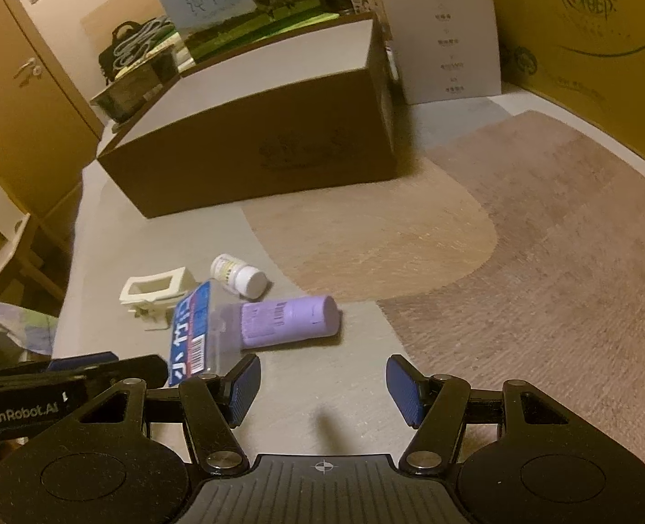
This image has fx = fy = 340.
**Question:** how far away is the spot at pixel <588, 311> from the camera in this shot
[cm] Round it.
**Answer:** 18cm

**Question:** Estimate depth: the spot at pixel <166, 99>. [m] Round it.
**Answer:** 0.46m

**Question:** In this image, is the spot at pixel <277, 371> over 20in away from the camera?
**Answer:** No

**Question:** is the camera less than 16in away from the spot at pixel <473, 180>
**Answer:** Yes

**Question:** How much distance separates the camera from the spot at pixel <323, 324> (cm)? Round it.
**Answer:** 22cm

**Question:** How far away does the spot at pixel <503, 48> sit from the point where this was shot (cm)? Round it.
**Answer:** 35cm

